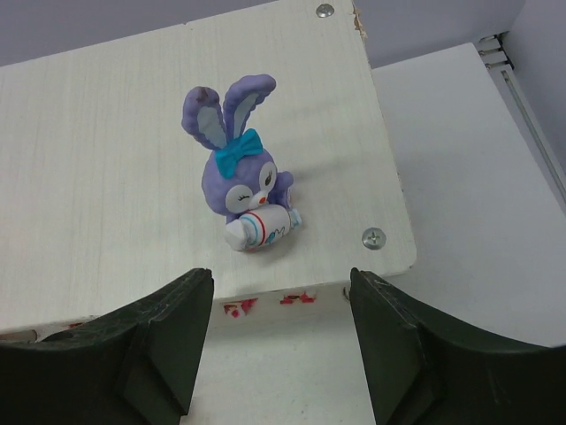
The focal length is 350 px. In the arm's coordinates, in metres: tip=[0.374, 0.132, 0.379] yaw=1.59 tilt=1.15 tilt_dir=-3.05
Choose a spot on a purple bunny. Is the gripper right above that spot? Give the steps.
Purple bunny: pixel (240, 189)
Where the gripper would land: (285, 265)
Error right in the picture ~ -0.012 m
Error up in the picture ~ 0.026 m
Picture right, in the arm's axes = (cos(yaw), sin(yaw)) = (cos(1.59), sin(1.59)) = (-0.019, 1.000)
Picture up, in the arm's axes = (-sin(yaw), cos(yaw)) = (-1.000, -0.019)
Move = error right * picture right + error up * picture up = -0.012 * (-0.019, 1.000) + 0.026 * (-1.000, -0.019) = (-0.026, -0.012) m
Target = tip + move = (0.374, 0.132) + (-0.026, -0.012) = (0.348, 0.120) m
Length of the move = sqrt((-0.026)**2 + (-0.012)**2) = 0.029 m
Lined up (within 0.02 m)? 0.029 >= 0.02, so no
